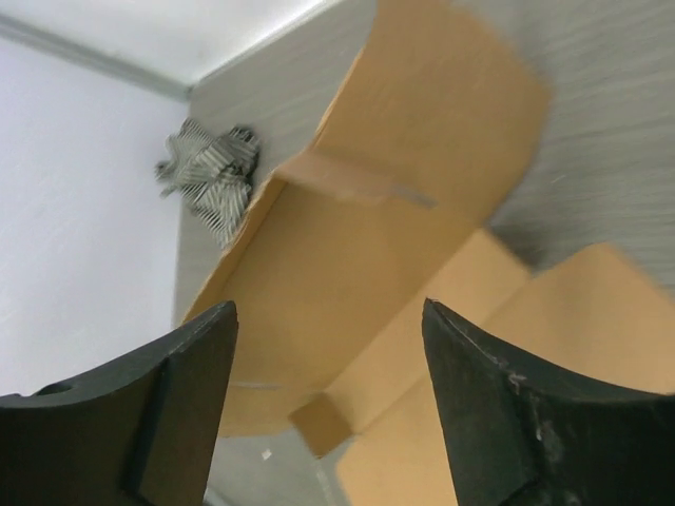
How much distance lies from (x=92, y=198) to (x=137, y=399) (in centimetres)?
79.1

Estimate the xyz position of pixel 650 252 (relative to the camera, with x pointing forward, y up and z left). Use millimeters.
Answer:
(282, 4, -219)

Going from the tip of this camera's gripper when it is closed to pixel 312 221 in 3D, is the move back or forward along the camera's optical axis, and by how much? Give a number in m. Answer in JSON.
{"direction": "forward", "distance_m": 0.129}

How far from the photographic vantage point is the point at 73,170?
0.72 m

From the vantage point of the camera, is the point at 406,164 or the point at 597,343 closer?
the point at 406,164

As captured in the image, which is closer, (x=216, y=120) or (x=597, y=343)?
(x=597, y=343)

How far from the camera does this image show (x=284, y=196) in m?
0.25

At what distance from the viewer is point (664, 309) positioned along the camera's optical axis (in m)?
0.27

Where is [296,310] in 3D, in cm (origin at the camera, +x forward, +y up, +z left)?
(34.2, -4.3, 2.9)

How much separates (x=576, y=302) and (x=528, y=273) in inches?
1.61

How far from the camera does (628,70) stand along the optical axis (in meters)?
0.30

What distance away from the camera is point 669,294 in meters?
0.27

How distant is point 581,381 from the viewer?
76mm

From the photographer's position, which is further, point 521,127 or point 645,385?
point 521,127

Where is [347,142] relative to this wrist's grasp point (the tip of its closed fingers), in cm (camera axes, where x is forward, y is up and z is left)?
(9.6, 8.6, -1.1)

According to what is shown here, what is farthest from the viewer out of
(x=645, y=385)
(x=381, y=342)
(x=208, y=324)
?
(x=381, y=342)

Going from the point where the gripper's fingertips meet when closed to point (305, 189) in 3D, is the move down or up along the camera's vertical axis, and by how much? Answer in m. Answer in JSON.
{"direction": "up", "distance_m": 0.059}

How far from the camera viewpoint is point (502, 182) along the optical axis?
1.098 ft

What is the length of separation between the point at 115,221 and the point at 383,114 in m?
0.68

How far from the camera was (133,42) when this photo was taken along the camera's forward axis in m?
0.71

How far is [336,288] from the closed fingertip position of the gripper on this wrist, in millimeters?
196

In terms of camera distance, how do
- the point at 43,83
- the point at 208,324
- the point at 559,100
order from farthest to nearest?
the point at 43,83 > the point at 559,100 > the point at 208,324

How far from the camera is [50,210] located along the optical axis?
0.70 metres

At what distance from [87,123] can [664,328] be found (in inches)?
33.84

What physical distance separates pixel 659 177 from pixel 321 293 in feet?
0.84

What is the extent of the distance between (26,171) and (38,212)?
6.9cm

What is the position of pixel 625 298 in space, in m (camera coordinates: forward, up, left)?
(0.289, -0.029, -0.208)
